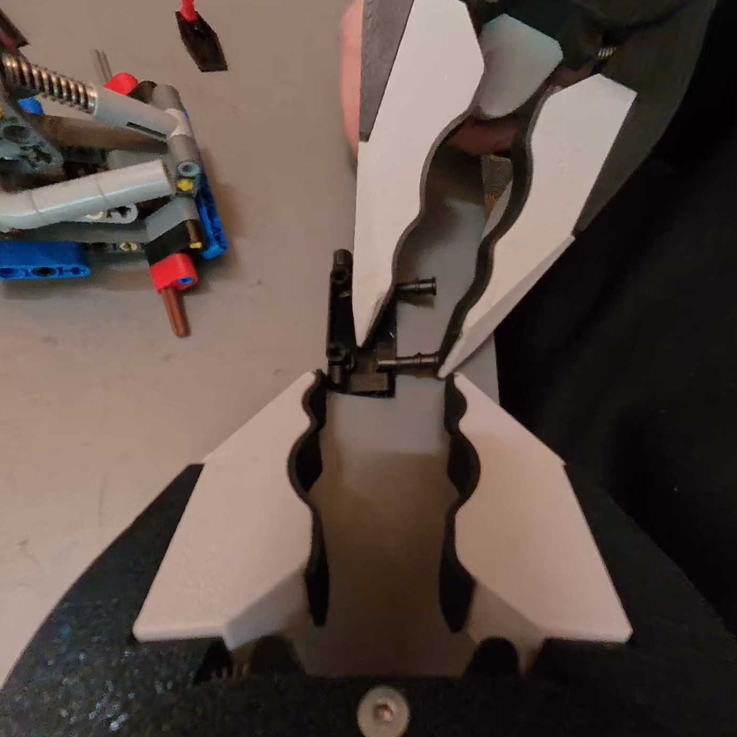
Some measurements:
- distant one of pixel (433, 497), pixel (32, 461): pixel (433, 497)
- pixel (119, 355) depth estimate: 144 mm
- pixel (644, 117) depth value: 134 mm
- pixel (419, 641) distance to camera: 128 mm
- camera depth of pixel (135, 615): 62 mm
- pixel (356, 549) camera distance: 136 mm
